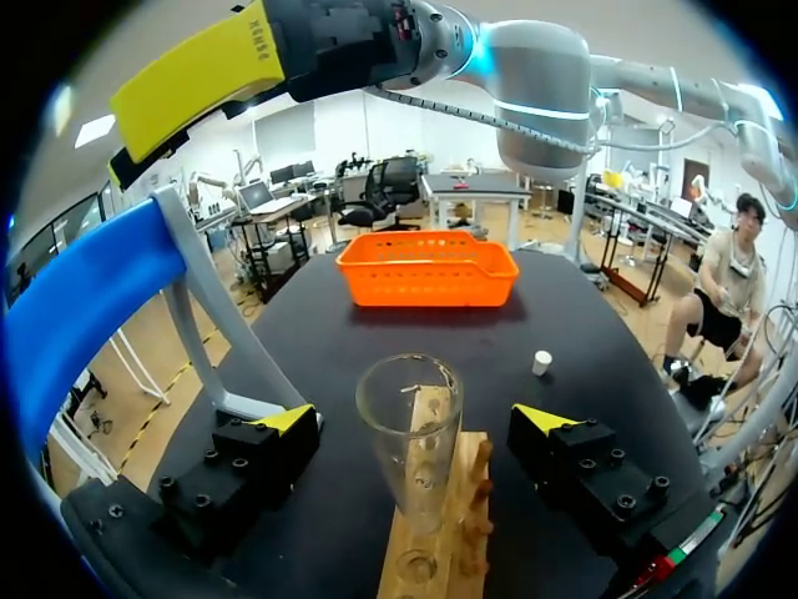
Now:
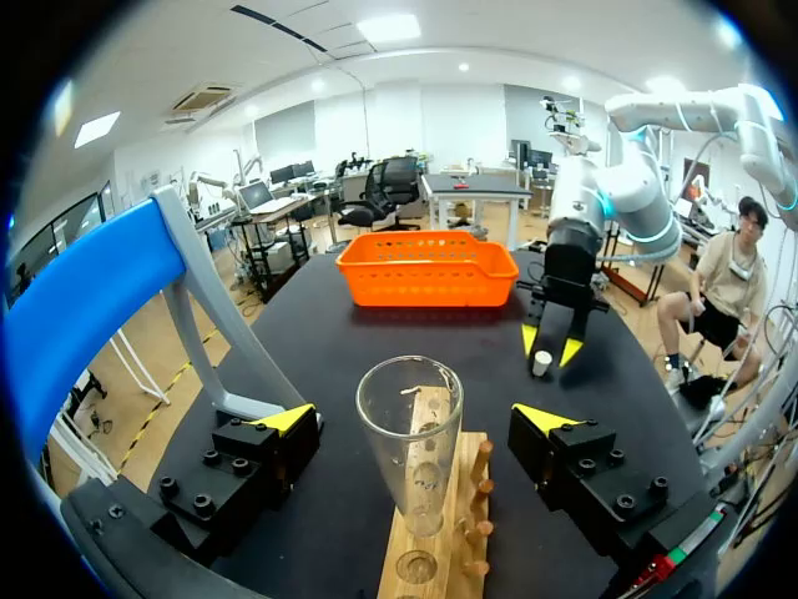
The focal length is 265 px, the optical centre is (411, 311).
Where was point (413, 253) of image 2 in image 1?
[413, 253]
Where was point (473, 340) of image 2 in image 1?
[473, 339]
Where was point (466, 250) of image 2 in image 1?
[466, 250]
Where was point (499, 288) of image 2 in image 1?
[499, 288]
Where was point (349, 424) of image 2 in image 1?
[349, 424]
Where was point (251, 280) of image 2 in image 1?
[251, 280]
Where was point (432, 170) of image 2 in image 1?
[432, 170]
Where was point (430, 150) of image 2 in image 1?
[430, 150]
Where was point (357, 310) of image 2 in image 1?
[356, 309]
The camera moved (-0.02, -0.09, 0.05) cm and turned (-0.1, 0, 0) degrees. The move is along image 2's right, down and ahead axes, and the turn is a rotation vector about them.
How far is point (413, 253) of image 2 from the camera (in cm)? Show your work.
Match in image 1: (413, 253)
Lens distortion: small
Without the rotation = (413, 253) rotated by (0.1, 0, 0) degrees = (413, 253)
Disparity in x = 413 − 413 = 0 px, too small to triangulate
Depth ≈ 52.7 cm
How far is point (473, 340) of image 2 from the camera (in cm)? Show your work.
Match in image 1: (473, 339)
Lens distortion: small
Without the rotation = (473, 339) rotated by (0.1, 0, 0) degrees = (473, 339)
Disparity in y = 339 − 340 = -1 px, too small to triangulate
Depth ≈ 37.1 cm
